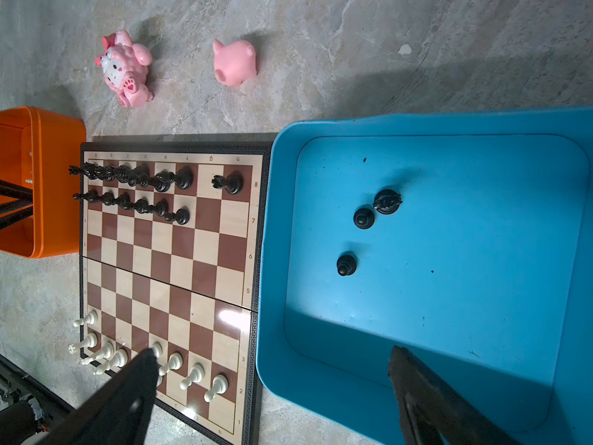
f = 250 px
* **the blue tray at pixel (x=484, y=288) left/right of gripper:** Right.
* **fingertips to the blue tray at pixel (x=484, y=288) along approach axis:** 3 inches.
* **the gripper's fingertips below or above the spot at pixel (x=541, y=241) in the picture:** Below.
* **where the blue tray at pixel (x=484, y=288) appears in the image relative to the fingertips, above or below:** Above.
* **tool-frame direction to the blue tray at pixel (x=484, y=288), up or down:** Down.
